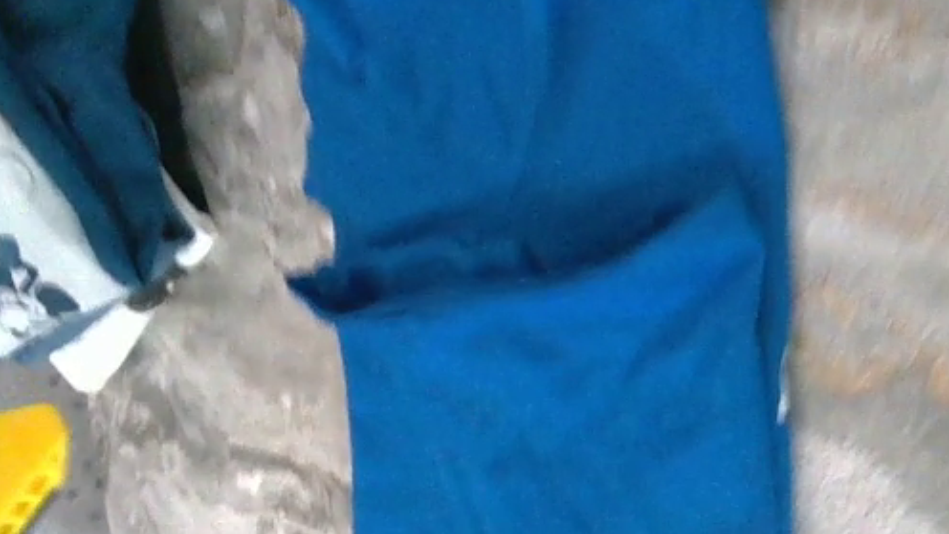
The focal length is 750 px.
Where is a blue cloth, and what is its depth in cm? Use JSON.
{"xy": [546, 171], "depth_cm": 27.2}
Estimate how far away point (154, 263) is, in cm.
44.2
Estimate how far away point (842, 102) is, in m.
0.212
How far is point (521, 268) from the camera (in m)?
0.278
